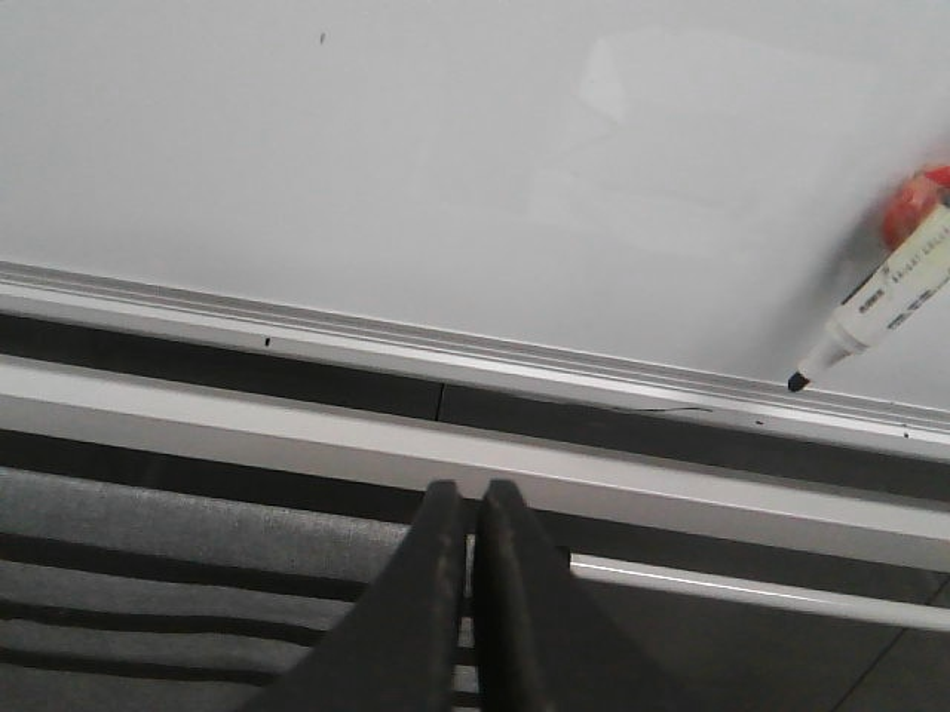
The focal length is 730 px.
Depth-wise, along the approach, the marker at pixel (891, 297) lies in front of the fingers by 8cm.
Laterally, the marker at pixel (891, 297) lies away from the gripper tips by 11cm to the right.
